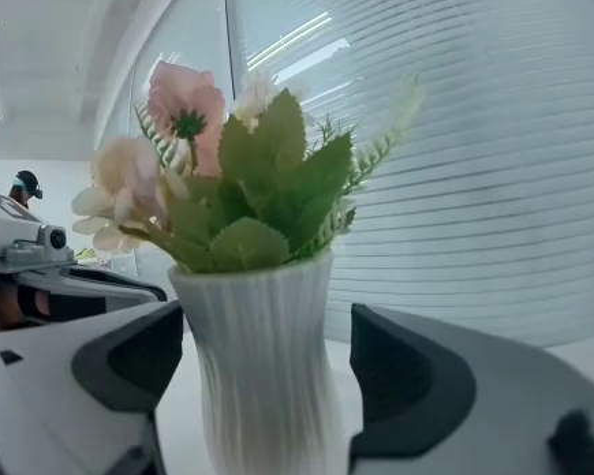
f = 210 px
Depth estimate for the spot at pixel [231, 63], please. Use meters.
Looks like 0.446 m.
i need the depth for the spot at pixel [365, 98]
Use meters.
Looks like 0.326 m.
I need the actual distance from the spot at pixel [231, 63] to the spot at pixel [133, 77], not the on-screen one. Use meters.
Roughly 1.380 m.
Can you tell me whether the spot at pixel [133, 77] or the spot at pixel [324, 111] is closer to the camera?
The spot at pixel [324, 111], it seems.
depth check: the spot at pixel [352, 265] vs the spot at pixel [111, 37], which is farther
The farther one is the spot at pixel [111, 37].
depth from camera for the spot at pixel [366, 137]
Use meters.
Estimated at 0.344 m.
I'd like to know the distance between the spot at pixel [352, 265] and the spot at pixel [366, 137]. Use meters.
I get 0.239 m.
